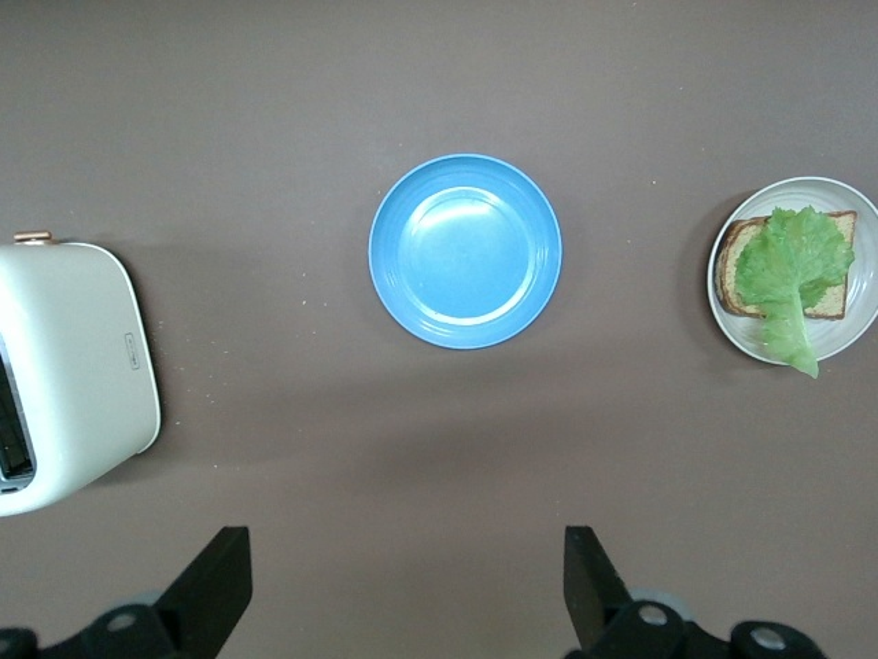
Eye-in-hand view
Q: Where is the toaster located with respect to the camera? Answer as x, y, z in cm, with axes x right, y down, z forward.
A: [-31.4, 3.7, 45.1]
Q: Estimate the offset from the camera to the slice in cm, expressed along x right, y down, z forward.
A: [31.2, -10.7, 55.0]
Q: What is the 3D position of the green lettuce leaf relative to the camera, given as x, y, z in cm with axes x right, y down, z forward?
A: [35.5, -7.7, 52.4]
